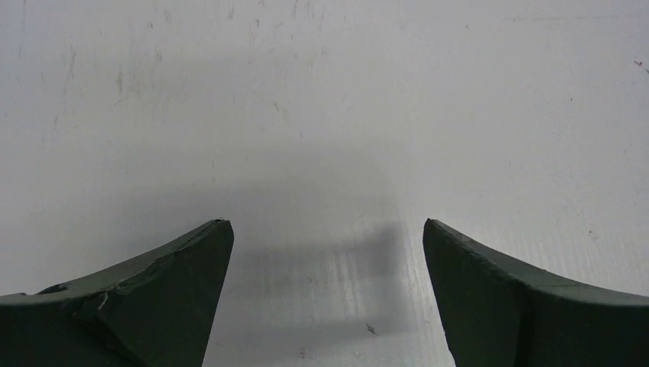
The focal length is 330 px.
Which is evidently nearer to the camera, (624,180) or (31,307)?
(31,307)

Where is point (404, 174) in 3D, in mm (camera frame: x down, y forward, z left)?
(-6, 184, -42)

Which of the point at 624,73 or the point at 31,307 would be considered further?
the point at 624,73

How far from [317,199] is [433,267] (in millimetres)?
71

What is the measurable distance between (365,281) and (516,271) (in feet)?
0.30

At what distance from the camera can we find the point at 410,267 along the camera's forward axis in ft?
0.56

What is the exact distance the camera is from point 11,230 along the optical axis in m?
0.17

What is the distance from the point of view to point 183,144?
18.4 centimetres

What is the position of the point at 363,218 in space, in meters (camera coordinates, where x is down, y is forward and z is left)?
(0.017, 0.177, -0.019)

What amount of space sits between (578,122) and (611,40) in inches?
2.55

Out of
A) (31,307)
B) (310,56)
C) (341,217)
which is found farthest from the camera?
(310,56)

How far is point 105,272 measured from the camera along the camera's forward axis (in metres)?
0.09

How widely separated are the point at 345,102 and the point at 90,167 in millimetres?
146

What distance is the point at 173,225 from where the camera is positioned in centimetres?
17.4

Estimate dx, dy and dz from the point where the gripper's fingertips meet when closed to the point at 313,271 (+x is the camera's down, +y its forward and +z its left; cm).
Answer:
(2.5, 2.1, 0.6)

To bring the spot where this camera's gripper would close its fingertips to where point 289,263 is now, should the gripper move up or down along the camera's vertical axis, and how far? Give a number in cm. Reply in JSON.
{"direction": "down", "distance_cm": 2.2}

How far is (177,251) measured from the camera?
4.03 inches

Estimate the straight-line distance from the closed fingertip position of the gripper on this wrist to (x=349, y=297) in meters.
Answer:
0.04

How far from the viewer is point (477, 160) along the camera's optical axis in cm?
18.7

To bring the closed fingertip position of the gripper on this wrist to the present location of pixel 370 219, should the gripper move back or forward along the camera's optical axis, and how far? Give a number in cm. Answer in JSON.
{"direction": "forward", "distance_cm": 2.8}

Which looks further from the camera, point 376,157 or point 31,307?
point 376,157

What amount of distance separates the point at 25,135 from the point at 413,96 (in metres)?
0.22

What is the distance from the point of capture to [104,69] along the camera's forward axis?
19.4 cm

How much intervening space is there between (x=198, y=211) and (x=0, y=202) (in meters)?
0.10

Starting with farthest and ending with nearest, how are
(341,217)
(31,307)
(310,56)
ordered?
(310,56)
(341,217)
(31,307)

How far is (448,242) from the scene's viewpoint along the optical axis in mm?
118

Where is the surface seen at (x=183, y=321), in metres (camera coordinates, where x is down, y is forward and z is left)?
(0.042, 0.102, 0.045)
